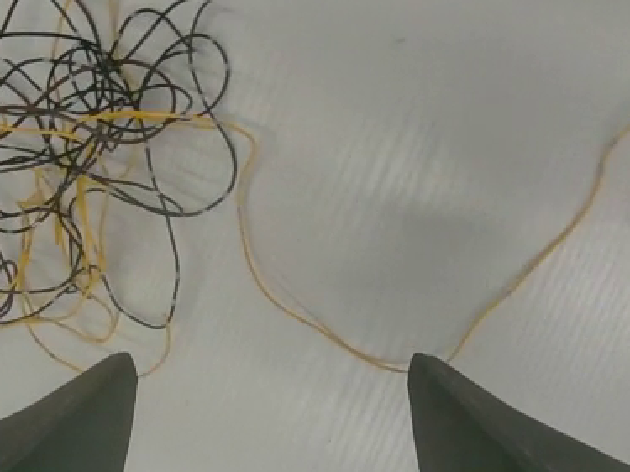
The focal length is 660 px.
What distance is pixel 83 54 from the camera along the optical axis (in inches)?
12.12

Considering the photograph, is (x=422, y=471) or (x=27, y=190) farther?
(x=27, y=190)

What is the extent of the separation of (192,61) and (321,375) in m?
0.15

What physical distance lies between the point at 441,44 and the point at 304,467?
197 millimetres

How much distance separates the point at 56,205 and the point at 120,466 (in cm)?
21.5

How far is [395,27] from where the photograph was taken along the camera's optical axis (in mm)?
277

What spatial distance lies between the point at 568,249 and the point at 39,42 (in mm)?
257

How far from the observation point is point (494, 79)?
0.27 metres

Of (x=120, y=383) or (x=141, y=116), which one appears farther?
(x=141, y=116)

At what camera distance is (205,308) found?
12.06 inches

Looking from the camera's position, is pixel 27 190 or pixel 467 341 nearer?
pixel 467 341

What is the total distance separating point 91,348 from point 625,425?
249 mm

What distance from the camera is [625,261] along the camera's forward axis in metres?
0.27

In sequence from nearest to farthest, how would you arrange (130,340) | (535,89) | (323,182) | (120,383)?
(120,383), (535,89), (323,182), (130,340)

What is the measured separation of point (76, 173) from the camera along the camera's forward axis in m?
0.31

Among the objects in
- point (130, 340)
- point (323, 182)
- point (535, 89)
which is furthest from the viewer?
point (130, 340)

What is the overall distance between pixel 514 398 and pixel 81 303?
0.21m

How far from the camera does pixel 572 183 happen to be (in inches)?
10.57

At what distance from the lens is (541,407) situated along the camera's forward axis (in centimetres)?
27.8

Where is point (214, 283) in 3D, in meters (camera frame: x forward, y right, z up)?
(0.304, -0.048, -0.022)

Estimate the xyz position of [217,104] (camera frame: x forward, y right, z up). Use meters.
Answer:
(0.296, -0.044, 0.058)

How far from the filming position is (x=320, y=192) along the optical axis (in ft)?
0.95

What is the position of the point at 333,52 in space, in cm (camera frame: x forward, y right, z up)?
(28.4, 0.7, 7.7)
